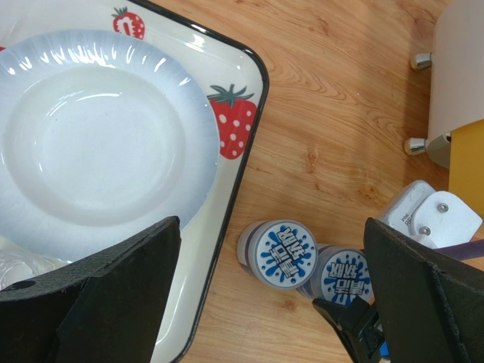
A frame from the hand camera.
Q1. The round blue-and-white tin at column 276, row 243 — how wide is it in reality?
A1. ~0.080 m

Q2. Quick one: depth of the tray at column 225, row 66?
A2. ~0.372 m

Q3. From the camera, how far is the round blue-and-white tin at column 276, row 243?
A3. ~0.300 m

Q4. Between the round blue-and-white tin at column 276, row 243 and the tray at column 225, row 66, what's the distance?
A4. ~0.210 m

